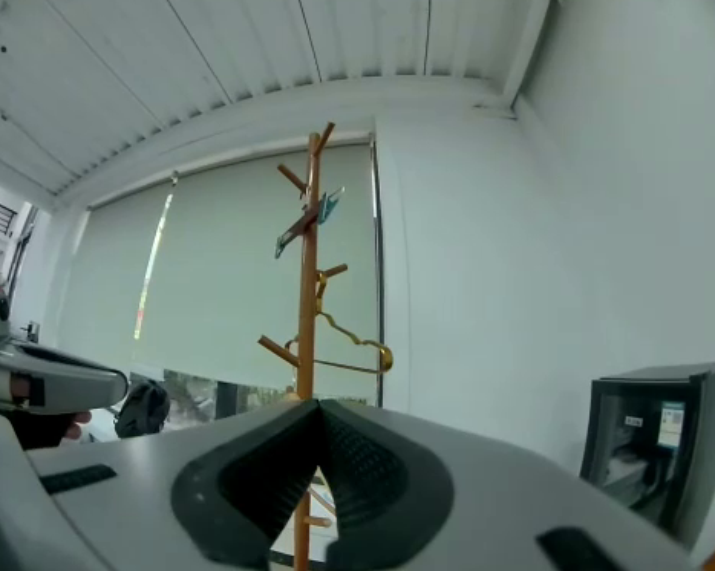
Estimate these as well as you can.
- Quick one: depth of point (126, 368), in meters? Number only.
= 1.152
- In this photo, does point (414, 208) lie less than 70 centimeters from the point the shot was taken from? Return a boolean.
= false
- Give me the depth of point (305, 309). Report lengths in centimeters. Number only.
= 44.1
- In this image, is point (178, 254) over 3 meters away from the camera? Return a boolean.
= false
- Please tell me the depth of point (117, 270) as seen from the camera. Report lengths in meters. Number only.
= 1.388
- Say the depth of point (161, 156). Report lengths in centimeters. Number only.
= 144.3
